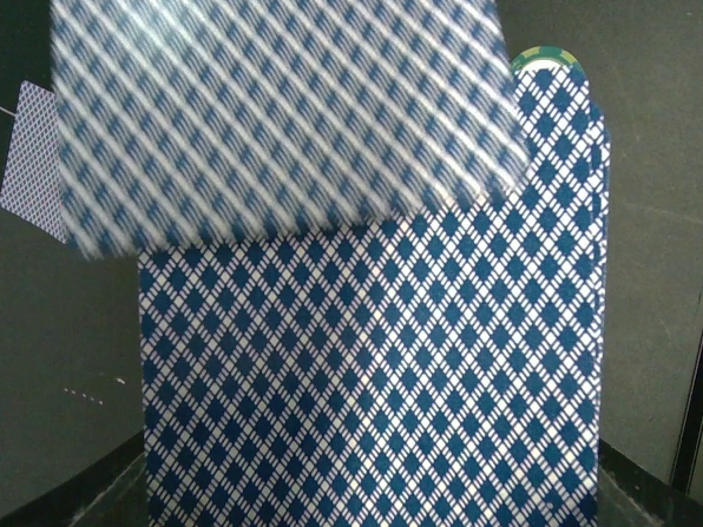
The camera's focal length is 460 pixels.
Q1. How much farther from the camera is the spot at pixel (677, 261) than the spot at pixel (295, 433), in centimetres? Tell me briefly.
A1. 15.4 cm, approximately.

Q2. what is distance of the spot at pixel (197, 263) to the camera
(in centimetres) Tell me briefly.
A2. 7.1 cm or so.

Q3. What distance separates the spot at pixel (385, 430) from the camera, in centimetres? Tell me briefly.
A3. About 6.7 cm from the camera.

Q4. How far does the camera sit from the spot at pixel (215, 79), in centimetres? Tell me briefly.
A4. Estimated at 6.4 cm.

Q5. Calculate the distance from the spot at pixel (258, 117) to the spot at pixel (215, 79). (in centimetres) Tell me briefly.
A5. Close to 0.8 cm.

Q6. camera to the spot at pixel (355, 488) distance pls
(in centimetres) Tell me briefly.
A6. Roughly 6.6 cm.

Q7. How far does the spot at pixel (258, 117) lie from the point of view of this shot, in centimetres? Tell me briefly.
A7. Estimated at 6.3 cm.

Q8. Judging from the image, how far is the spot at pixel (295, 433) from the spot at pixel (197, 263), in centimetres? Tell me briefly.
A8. About 2.9 cm, straight-line.

